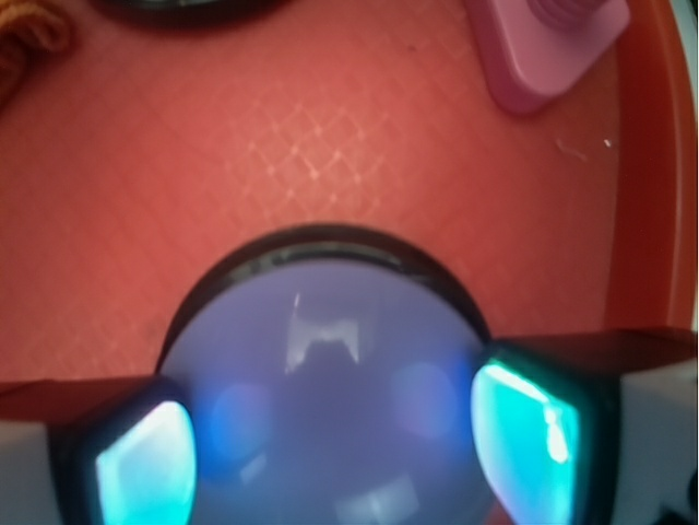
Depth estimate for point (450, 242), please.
10.1 cm
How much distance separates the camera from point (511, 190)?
10.1 cm
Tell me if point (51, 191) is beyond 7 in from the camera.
no
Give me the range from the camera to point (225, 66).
9.7 cm
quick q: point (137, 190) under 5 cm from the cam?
no
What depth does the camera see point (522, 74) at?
8.6 cm
